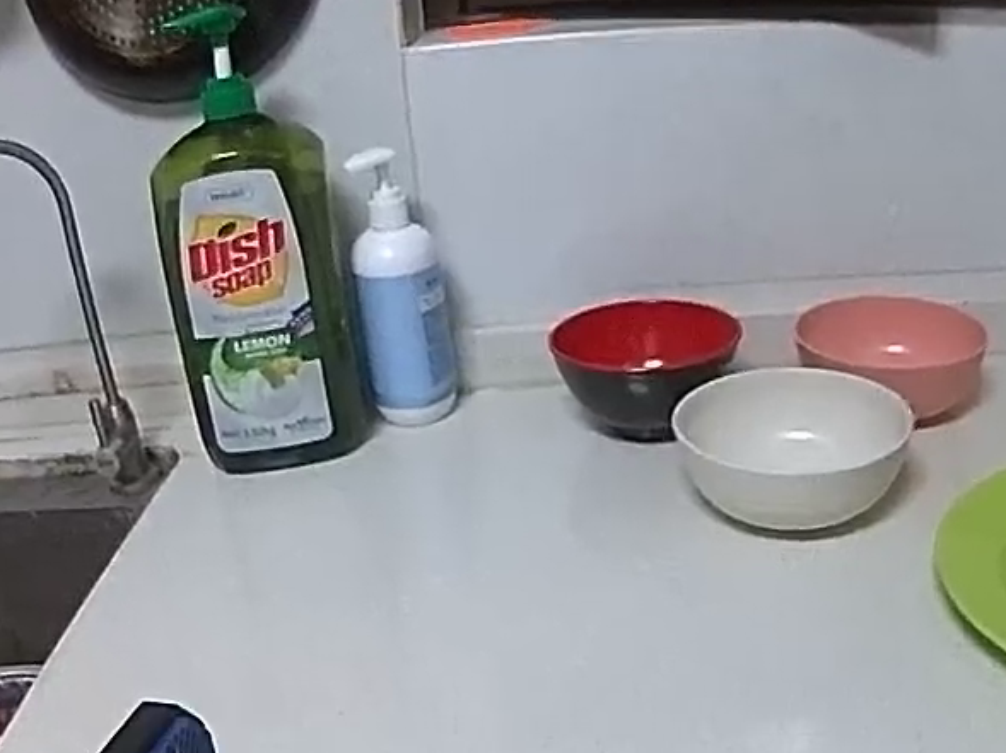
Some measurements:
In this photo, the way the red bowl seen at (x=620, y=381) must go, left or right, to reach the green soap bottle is left.
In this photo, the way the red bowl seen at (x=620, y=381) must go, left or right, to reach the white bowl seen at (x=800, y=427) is right.
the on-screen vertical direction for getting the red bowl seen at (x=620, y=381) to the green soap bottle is up
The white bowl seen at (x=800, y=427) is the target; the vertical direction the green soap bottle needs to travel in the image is down.
